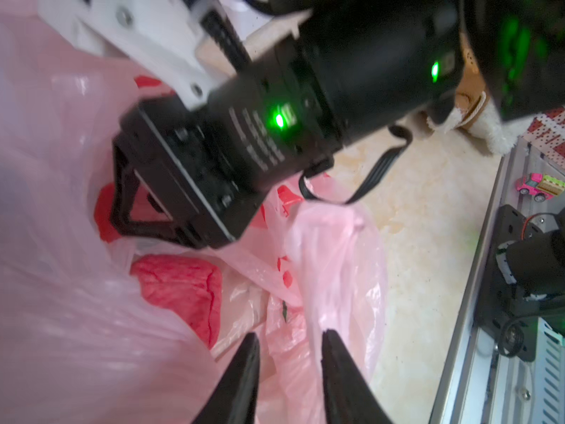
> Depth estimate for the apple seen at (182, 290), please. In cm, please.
16.8 cm from the camera.
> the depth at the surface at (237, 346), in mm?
Close to 203 mm.
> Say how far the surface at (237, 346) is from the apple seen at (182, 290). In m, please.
My estimate is 0.073 m.
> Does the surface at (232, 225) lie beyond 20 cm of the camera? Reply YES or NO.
NO
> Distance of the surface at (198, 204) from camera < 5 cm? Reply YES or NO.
NO
